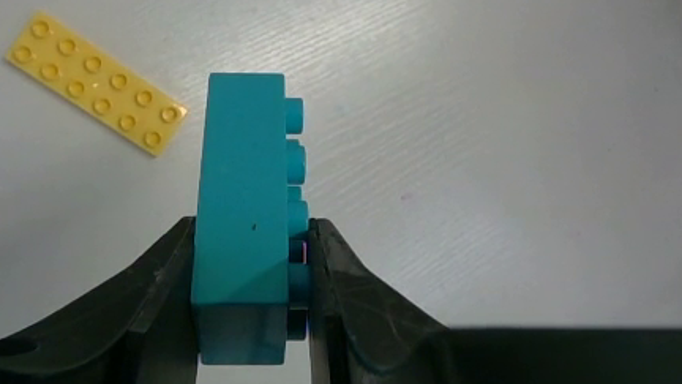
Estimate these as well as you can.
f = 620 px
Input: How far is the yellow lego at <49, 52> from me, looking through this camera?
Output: ~325 millimeters
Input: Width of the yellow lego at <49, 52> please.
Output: ~31 millimeters
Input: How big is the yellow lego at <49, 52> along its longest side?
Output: ~95 millimeters
